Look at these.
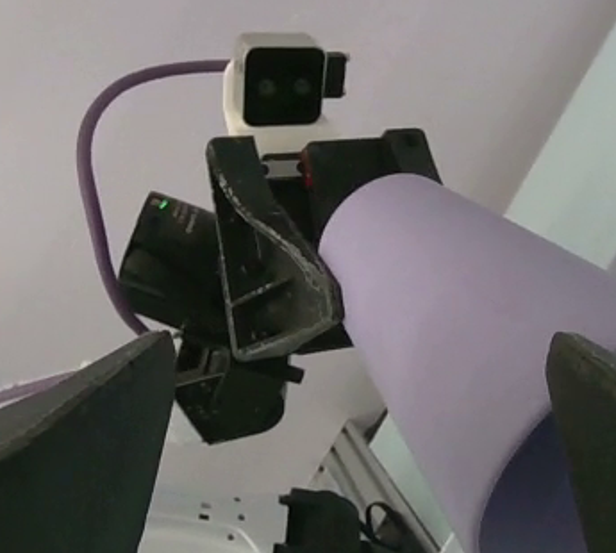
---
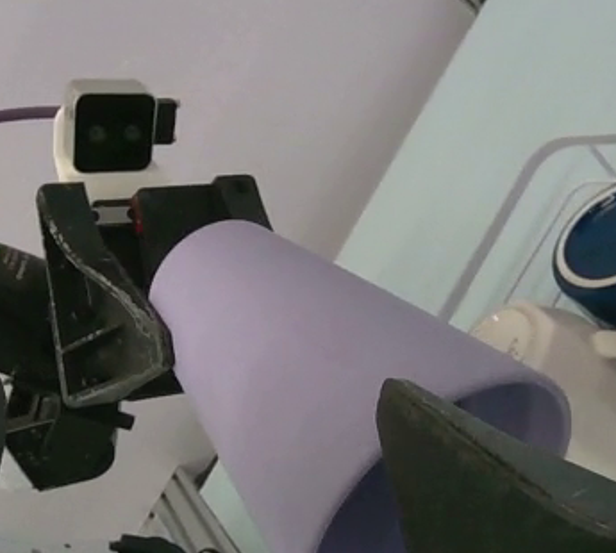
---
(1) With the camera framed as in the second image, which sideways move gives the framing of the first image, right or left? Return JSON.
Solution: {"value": "left"}
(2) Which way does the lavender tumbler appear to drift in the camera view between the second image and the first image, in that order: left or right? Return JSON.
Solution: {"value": "right"}
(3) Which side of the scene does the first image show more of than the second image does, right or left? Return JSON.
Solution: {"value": "left"}
